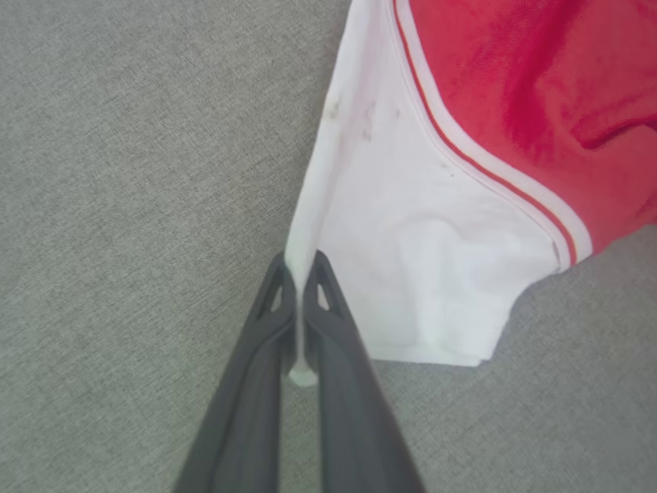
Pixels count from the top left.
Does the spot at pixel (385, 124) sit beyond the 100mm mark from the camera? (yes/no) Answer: Yes.
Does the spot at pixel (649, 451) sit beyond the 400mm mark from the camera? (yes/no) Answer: No.
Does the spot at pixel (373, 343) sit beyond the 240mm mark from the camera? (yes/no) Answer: No.
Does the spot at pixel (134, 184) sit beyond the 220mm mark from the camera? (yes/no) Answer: No.
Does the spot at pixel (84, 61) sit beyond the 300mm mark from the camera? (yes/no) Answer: No.
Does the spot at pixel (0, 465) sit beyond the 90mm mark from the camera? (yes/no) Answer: Yes.
